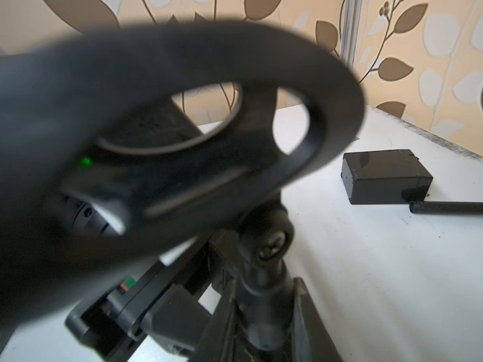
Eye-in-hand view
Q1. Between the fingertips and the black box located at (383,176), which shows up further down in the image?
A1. the fingertips

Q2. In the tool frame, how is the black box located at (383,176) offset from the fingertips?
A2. 16.4 cm right, then 3.9 cm down, then 18.8 cm forward

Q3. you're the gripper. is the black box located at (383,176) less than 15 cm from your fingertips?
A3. no

